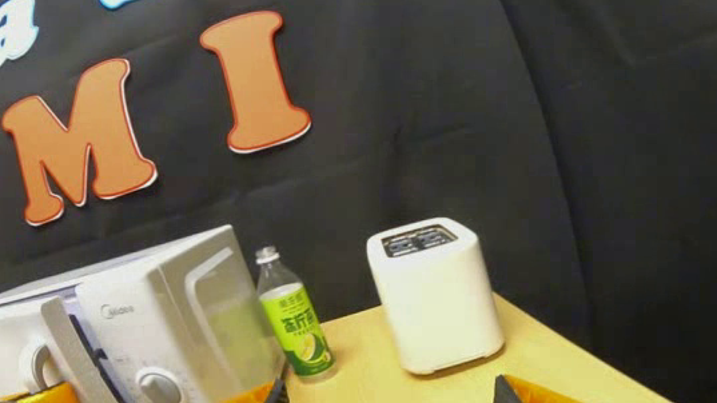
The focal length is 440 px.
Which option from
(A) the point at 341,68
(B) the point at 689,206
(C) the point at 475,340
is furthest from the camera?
(A) the point at 341,68

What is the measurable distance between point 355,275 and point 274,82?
44.8 centimetres

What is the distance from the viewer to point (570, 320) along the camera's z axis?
82.3cm

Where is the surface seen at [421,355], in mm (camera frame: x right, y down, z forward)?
(67, 191, 433)

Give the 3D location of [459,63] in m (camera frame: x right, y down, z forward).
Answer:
(0.199, -0.312, 0.786)

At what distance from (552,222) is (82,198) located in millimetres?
972

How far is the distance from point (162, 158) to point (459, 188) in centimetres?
58.1

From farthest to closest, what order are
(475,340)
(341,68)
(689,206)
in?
(341,68) > (689,206) > (475,340)

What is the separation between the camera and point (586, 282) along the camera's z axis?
2.543 ft

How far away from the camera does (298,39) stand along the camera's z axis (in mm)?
763

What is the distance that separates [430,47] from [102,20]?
0.707 metres

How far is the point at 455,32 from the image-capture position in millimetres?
782

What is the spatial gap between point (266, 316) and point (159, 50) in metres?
0.613

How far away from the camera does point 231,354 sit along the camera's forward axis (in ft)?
1.286

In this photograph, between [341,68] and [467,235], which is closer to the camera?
[467,235]

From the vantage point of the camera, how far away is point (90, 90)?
72.2cm

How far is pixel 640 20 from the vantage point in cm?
50.6

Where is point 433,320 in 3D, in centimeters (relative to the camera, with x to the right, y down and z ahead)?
(7.7, 14.2, 42.4)

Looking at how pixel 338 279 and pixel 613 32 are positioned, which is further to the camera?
pixel 338 279

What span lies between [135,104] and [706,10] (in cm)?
99.8

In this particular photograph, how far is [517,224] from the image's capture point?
811mm

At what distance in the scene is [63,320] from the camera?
246mm

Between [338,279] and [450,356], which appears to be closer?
[450,356]
